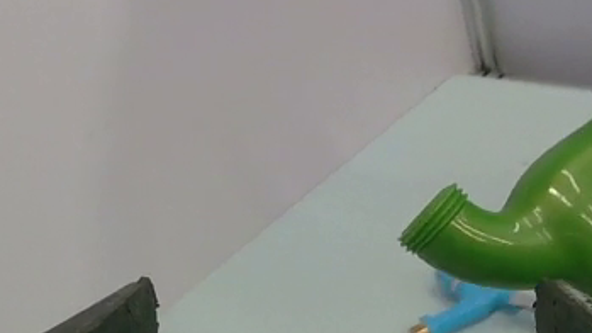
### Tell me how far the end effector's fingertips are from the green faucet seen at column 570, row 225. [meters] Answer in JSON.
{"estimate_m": 0.056}

